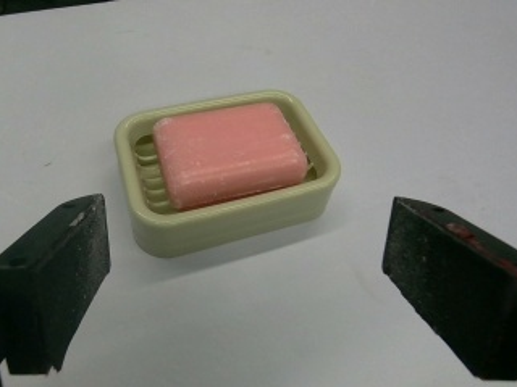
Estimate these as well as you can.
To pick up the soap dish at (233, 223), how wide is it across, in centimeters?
Approximately 12.0 cm.
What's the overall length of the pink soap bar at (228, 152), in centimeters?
Approximately 7.5 cm.
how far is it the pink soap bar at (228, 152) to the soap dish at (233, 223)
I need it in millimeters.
Approximately 38 mm.
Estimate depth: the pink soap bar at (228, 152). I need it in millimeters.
Approximately 186 mm.
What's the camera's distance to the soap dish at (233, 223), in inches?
Approximately 7.5 in.
